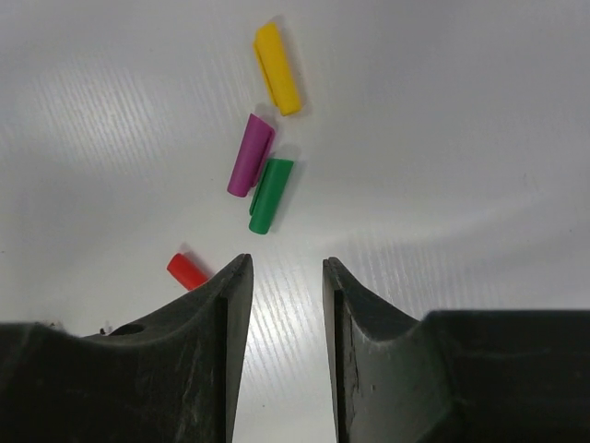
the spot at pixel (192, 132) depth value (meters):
0.191
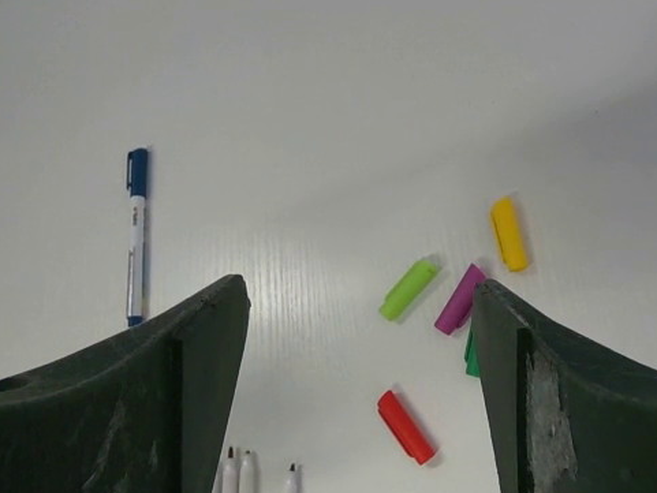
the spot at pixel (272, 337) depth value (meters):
0.353
